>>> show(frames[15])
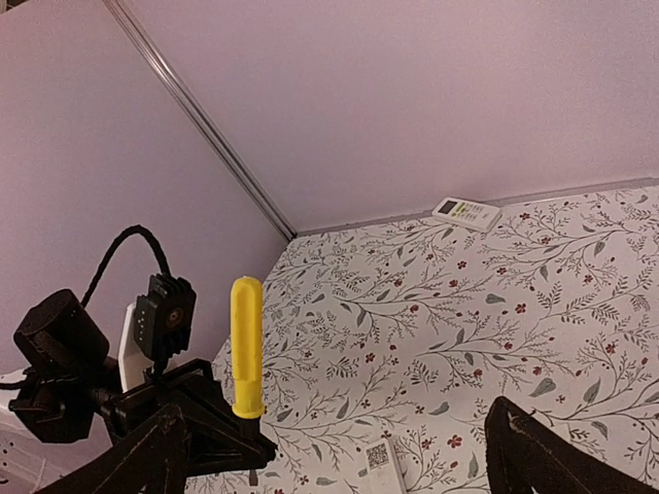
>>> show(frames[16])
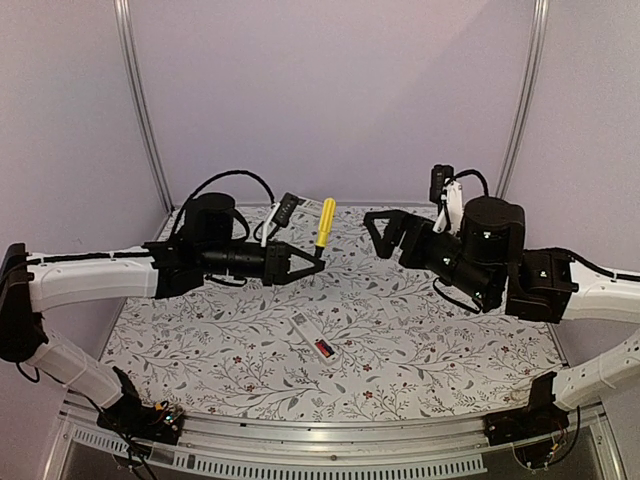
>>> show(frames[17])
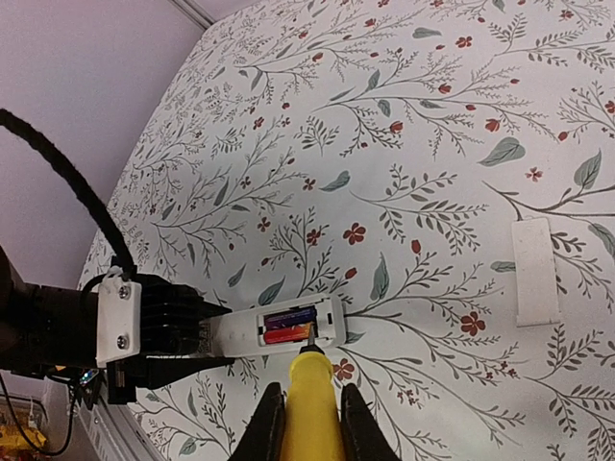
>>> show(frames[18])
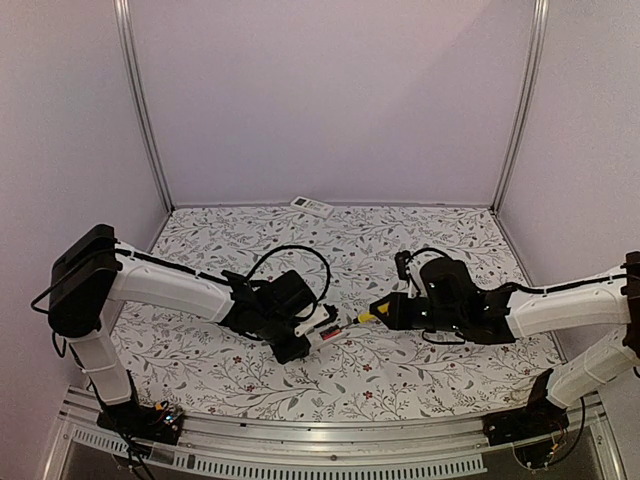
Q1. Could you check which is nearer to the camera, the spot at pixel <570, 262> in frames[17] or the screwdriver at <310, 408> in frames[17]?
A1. The screwdriver at <310, 408> in frames[17]

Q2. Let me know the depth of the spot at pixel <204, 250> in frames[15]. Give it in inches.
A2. ~31.9in

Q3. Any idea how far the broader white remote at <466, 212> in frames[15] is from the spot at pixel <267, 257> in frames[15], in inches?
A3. ~21.7in

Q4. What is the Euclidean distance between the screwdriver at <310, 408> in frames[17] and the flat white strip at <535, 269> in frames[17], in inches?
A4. ~5.9in

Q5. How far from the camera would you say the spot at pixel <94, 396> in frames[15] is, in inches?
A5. ~8.9in

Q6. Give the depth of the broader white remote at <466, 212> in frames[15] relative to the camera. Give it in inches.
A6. ~24.5in

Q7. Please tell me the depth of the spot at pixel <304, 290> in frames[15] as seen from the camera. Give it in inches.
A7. ~29.4in

